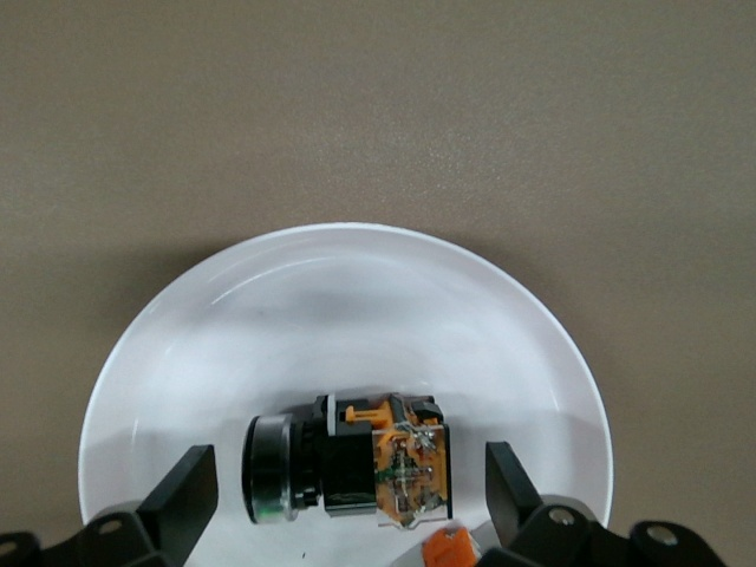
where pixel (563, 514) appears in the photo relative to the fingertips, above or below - below
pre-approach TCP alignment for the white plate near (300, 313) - left by 2 centimeters and up by 5 centimeters
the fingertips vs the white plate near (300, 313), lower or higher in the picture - lower
